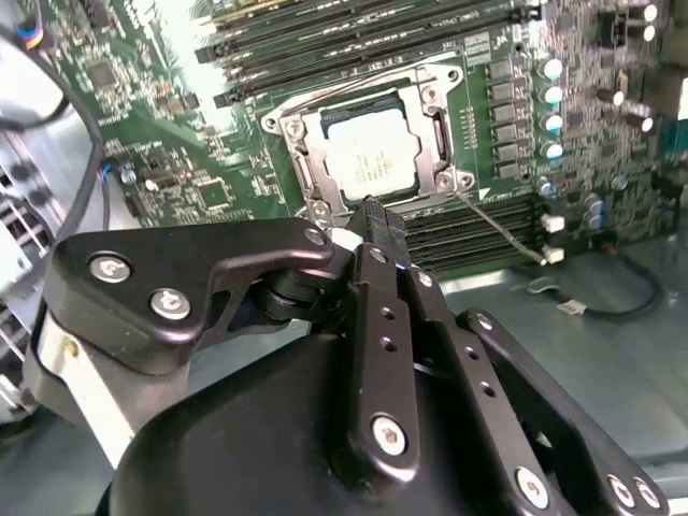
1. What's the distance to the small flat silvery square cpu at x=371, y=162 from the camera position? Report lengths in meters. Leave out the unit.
0.222
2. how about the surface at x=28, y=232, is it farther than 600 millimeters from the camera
no
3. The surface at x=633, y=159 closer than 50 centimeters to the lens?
yes
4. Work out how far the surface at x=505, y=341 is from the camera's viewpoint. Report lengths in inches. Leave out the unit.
4.4
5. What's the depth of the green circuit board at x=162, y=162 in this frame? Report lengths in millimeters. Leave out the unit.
233
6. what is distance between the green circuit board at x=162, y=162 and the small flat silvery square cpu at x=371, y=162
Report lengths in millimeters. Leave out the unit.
114
